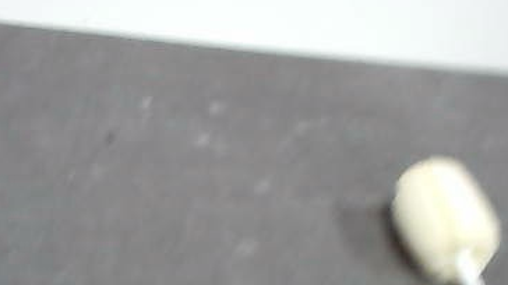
- Of left or right, which half of the picture lacks the sponge?
- Left
- Because of the sponge, which side of the frame is the safe lane, right or left?
- Left
